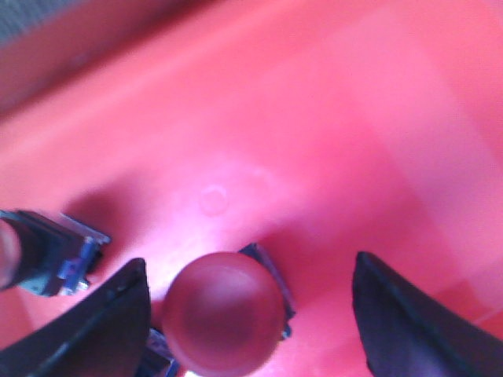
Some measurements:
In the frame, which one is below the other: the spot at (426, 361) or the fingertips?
the spot at (426, 361)

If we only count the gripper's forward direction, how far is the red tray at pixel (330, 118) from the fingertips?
roughly 0.099 metres

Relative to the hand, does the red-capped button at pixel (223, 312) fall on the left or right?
left

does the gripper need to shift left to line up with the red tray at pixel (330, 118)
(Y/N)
N

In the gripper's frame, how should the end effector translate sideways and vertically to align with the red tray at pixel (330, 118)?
right 0.038 metres; up 0.030 metres

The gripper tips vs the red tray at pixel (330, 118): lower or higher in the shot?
lower

